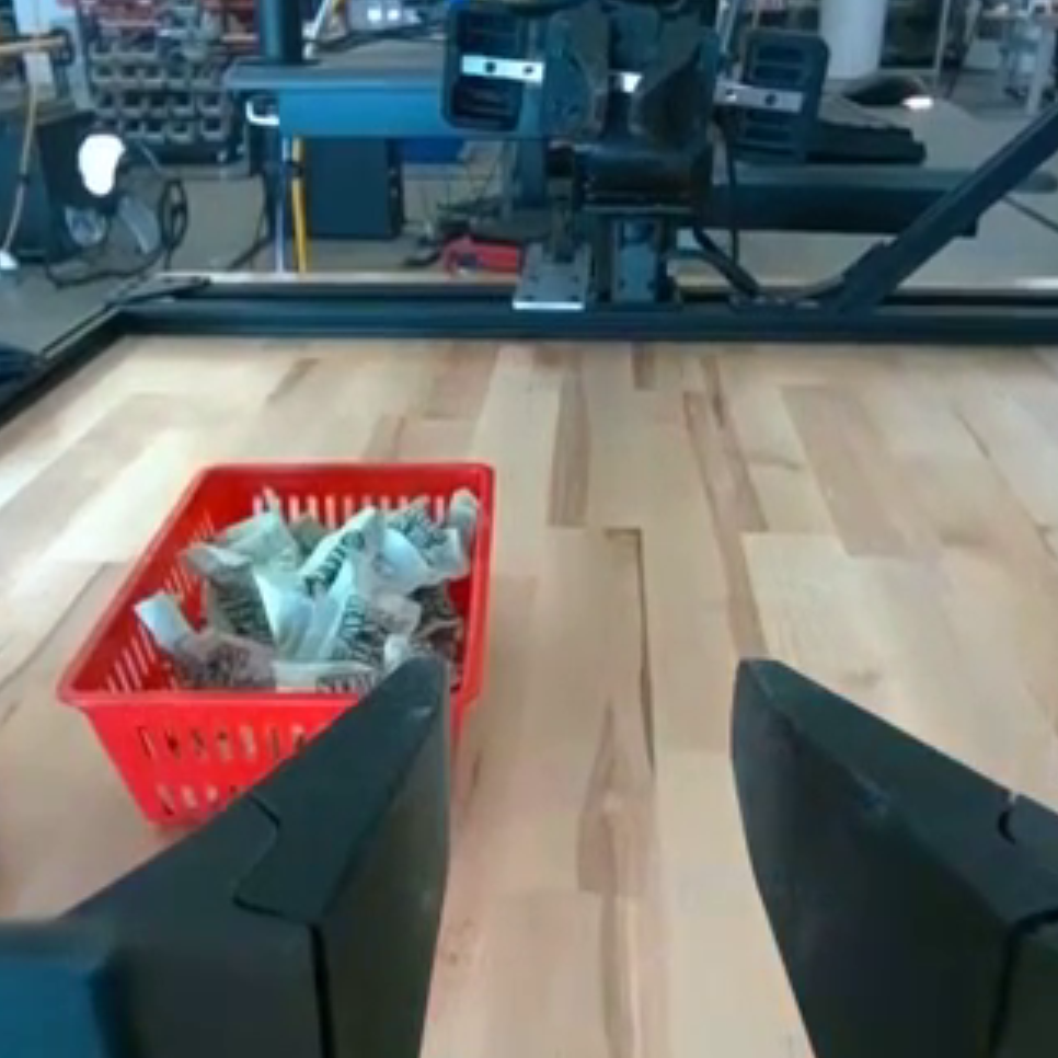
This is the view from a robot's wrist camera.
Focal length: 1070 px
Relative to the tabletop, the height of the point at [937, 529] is 0.0cm.
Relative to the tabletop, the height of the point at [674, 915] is 2.8cm.
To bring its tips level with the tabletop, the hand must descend 15.8cm.
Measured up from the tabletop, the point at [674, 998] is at 2.7cm.
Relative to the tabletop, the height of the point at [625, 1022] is 2.7cm.
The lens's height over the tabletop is 23.1cm.
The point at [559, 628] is 2.7cm above the tabletop.
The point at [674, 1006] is 2.7cm above the tabletop.
